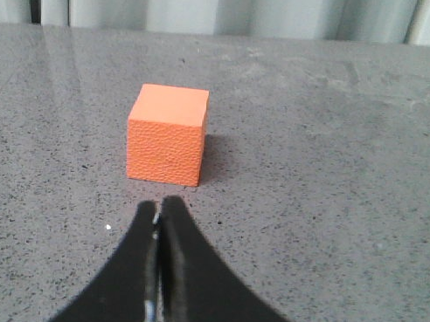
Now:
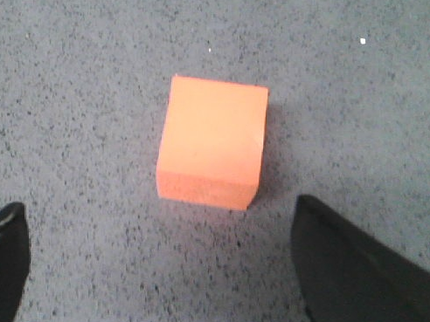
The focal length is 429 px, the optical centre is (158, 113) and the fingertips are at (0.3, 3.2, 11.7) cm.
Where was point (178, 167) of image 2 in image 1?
[144, 117]
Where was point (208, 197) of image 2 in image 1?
[166, 165]
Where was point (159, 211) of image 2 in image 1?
[126, 185]
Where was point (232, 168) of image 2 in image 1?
[182, 119]
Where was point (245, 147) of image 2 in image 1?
[192, 112]
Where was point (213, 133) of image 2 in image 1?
[170, 105]
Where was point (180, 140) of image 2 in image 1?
[146, 106]
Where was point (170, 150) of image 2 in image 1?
[139, 110]
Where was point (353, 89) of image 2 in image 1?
[277, 131]
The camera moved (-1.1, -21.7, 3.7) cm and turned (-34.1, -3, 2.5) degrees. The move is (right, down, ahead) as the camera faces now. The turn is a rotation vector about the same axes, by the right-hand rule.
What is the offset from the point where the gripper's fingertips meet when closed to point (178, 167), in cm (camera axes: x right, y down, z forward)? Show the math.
Same point in image 1: (144, 117)
Lens distortion: small
With the camera's turn undone = (144, 117) rotated by (34.1, 3, -2.5) degrees = (160, -171)
Parallax in y = -171 − 167 = -338 px
Pixels from centre = -171 − 113 = -284 px
Depth = (focal length × move down − pixels from centre × move ahead) ÷ parallax = (429 × (-21.7) − (-284) × 3.7) ÷ (-338) = (-9309.3 − (-1050.8)) ÷ (-338) = -8258.5 ÷ (-338) = 24.4 cm
Right of the camera = (x − centre x) × depth ÷ focal length = (178 − 158) × 24.4 ÷ 429 = 1.1 cm
Down from the camera = (y − centre y) × depth ÷ focal length = (167 − 113) × 24.4 ÷ 429 = 3.1 cm
From the fingertips = (right, down, depth) − fingertips = (1.1, 3.1, 24.4) − (0.3, 3.2, 11.7) = (0.8, -0.1, 12.7) cm
Between the fingers? no
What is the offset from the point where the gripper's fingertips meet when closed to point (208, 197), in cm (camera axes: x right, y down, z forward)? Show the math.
Same point in image 1: (166, 165)
Lens distortion: small
With the camera's turn undone = (166, 165) rotated by (34.1, 3, -2.5) degrees = (188, -109)
Parallax in y = -109 − 197 = -306 px
Pixels from centre = -109 − 113 = -222 px
Depth = (focal length × move down − pixels from centre × move ahead) ÷ parallax = (429 × (-21.7) − (-222) × 3.7) ÷ (-306) = (-9309.3 − (-821.4)) ÷ (-306) = -8487.9 ÷ (-306) = 27.7 cm
Right of the camera = (x − centre x) × depth ÷ focal length = (208 − 158) × 27.7 ÷ 429 = 3.2 cm
Down from the camera = (y − centre y) × depth ÷ focal length = (197 − 113) × 27.7 ÷ 429 = 5.4 cm
From the fingertips = (right, down, depth) − fingertips = (3.2, 5.4, 27.7) − (0.3, 3.2, 11.7) = (2.9, 2.2, 16.0) cm
Between the fingers? no
